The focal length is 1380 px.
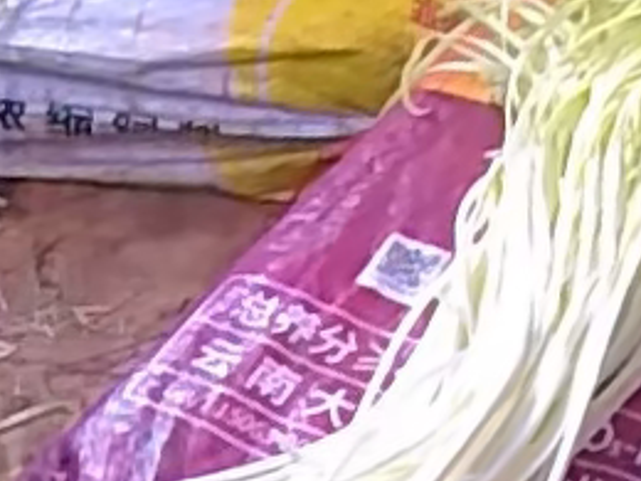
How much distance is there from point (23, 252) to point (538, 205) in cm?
47.9

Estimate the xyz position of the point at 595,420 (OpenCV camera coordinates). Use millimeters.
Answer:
(136, 89, 673)

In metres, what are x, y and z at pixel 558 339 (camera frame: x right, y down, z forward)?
(0.112, 0.047, 0.645)

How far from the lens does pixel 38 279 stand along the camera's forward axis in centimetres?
104.6

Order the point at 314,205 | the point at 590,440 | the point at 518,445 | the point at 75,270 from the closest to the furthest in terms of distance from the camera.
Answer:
the point at 518,445, the point at 590,440, the point at 314,205, the point at 75,270

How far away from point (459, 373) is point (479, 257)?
0.12 meters

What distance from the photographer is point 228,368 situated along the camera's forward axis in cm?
72.6

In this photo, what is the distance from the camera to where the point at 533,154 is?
760 millimetres

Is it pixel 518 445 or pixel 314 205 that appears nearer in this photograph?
pixel 518 445

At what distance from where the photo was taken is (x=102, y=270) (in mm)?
1071

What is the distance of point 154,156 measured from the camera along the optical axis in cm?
109.3

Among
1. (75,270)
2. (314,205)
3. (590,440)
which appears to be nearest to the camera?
(590,440)

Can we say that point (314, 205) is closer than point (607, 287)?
No

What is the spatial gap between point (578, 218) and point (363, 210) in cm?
15.4

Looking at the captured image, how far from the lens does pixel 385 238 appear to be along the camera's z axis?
812 millimetres

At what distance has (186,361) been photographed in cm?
73.0

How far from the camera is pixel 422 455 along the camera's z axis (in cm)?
59.5

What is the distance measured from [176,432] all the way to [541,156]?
0.25 m

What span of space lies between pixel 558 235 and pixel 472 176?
0.477 ft

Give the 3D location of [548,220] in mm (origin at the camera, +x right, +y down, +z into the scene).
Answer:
(121, -10, 726)

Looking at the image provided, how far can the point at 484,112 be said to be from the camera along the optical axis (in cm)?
91.0

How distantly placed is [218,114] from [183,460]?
43.2cm

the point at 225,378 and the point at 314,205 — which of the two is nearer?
the point at 225,378
